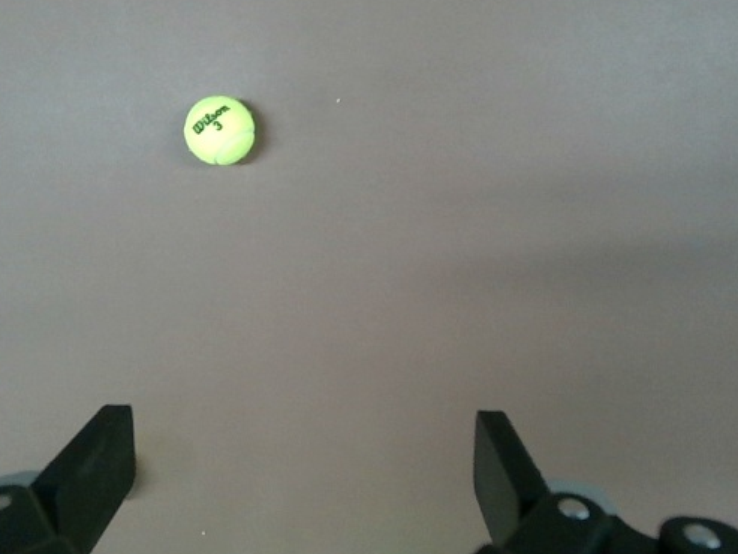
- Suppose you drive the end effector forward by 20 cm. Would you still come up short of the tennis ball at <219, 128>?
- Yes.
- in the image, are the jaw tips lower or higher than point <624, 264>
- Lower.
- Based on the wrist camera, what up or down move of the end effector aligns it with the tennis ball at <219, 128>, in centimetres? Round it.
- Up by 12 cm.
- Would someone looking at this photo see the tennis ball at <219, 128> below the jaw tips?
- No.
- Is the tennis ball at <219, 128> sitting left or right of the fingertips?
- Left.
